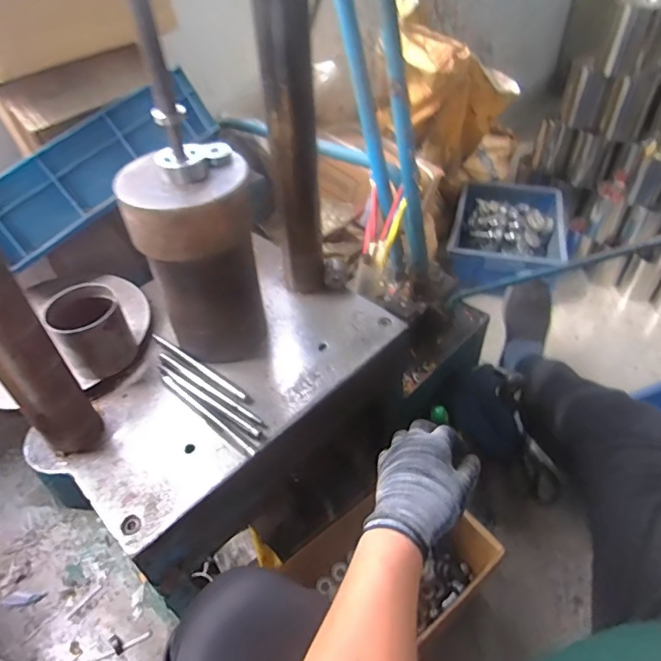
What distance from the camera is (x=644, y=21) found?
47.33 inches

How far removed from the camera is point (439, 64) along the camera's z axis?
3.681ft

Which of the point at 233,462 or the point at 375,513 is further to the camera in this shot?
the point at 233,462

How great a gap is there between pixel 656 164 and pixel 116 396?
1.28 metres

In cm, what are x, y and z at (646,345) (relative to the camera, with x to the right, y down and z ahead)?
(77.1, 3.6, 123.6)

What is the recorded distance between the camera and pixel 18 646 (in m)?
0.84

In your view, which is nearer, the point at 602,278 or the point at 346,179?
the point at 346,179

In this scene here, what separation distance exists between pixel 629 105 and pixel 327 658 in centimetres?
146.8

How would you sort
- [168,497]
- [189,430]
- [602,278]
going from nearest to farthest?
[168,497] → [189,430] → [602,278]

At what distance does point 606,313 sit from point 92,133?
4.015 ft

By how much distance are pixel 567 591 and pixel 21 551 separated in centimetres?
100.7

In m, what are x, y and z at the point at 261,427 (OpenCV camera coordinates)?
(-0.084, 0.118, 0.604)

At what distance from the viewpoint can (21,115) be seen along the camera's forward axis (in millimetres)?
713

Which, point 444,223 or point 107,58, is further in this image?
point 444,223

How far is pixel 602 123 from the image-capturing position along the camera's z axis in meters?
1.37

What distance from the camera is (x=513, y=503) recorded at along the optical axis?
98.2cm

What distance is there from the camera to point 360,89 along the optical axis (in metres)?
0.72

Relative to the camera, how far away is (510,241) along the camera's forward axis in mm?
1429

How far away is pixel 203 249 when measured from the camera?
0.55m

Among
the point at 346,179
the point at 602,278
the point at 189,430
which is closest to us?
the point at 189,430

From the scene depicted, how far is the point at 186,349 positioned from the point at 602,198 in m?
1.20

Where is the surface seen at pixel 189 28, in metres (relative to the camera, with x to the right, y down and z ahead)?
(-0.305, -0.653, 1.054)

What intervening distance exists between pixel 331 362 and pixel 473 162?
115.3 cm
